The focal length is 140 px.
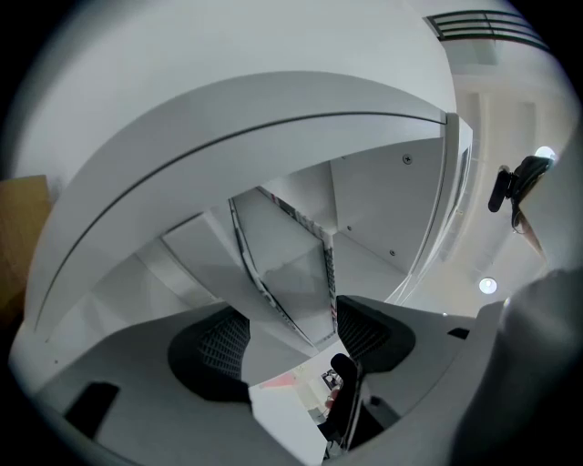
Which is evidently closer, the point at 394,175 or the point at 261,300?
the point at 261,300

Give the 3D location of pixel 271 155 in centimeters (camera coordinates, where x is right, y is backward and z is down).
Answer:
(-0.7, -4.0, -2.4)

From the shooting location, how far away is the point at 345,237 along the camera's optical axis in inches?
15.11

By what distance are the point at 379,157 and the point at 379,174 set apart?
30 mm

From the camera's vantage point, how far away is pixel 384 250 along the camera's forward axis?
0.887 feet

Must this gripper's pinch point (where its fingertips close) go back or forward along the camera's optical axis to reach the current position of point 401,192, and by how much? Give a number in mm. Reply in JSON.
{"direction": "forward", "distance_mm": 71}

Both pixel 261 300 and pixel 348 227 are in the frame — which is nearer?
pixel 261 300

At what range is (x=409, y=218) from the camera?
0.614ft

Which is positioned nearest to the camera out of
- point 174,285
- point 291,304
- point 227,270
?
point 227,270

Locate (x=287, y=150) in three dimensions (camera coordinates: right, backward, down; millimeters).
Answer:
(-2, -41, -27)

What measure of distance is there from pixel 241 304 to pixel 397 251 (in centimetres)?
29.5

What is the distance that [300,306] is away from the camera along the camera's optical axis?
81 mm

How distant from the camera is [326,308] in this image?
0.326 ft

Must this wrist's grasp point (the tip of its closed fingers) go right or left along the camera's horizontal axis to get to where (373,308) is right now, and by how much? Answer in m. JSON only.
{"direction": "right", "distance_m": 0.033}

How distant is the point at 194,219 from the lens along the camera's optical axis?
37 millimetres

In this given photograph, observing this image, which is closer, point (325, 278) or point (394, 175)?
point (325, 278)

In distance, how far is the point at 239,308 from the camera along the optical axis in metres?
0.066

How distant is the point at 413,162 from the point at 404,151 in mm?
20

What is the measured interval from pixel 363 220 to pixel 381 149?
159mm

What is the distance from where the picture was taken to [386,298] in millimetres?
216

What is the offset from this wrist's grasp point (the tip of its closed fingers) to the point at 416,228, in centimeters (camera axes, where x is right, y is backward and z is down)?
(19.6, -7.1, -5.8)

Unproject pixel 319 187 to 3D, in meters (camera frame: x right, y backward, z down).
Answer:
(0.068, -0.341, -0.113)

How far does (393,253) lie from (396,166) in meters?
0.176

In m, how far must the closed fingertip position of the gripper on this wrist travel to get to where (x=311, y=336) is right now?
0.057

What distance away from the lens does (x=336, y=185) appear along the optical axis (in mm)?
319

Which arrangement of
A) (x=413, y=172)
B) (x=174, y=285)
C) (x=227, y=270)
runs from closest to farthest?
(x=227, y=270)
(x=413, y=172)
(x=174, y=285)
